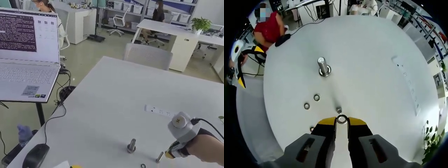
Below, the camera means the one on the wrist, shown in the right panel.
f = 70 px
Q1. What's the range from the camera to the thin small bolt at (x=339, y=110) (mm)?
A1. 190 millimeters

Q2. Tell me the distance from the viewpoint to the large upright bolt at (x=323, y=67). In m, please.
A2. 0.176 meters

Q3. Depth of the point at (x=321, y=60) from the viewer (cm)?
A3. 15.8 centimeters

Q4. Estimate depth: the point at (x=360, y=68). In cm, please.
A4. 22.8 centimeters

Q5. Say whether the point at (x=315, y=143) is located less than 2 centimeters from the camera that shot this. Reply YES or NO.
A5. NO

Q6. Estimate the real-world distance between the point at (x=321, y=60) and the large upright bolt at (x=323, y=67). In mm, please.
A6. 23 millimeters

